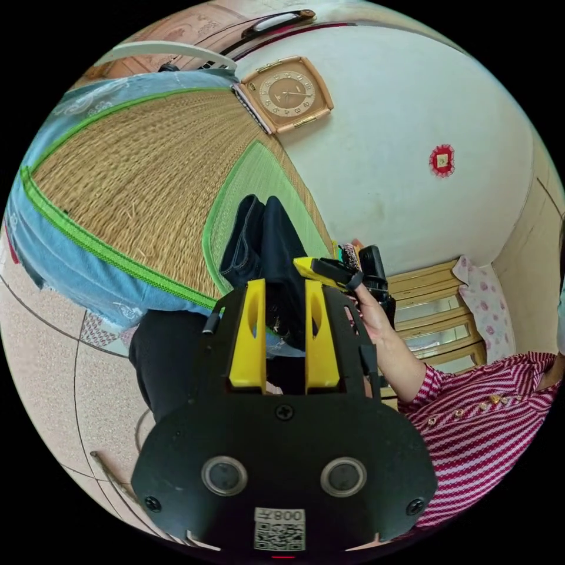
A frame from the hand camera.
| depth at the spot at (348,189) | 92.7 cm |
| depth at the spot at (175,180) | 18.0 cm |
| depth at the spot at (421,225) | 105.6 cm |
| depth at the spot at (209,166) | 25.4 cm |
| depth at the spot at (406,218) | 103.0 cm |
